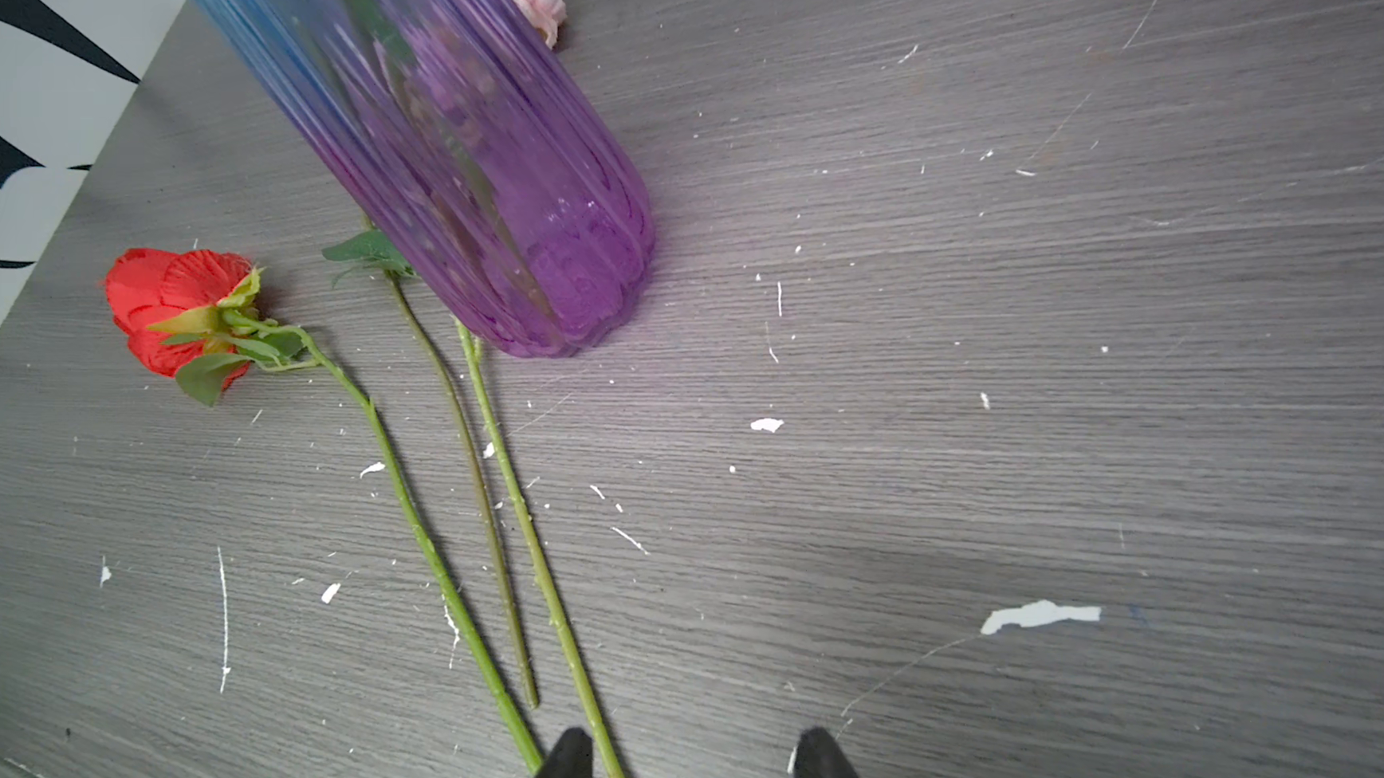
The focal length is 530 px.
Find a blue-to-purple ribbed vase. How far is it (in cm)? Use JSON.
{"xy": [478, 154], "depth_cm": 18.7}
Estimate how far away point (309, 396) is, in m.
0.322
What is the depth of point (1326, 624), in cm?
15.0
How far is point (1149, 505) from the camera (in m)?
0.172
